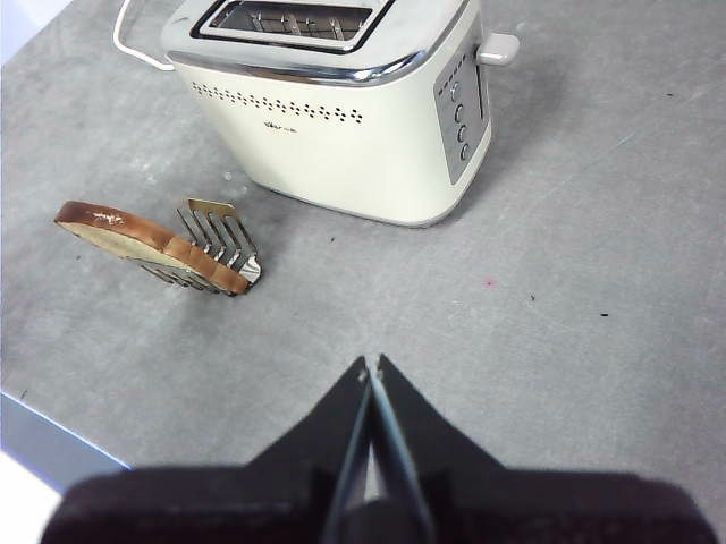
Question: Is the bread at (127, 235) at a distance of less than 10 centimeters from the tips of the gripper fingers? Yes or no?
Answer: no

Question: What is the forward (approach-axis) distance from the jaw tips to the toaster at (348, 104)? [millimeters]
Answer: 264 millimeters

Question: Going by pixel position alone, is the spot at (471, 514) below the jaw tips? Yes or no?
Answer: yes

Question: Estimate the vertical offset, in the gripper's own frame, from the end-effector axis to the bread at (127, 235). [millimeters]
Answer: 39 millimeters down

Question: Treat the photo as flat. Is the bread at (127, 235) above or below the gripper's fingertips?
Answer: above

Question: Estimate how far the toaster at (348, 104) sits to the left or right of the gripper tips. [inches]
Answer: 0.6 inches left

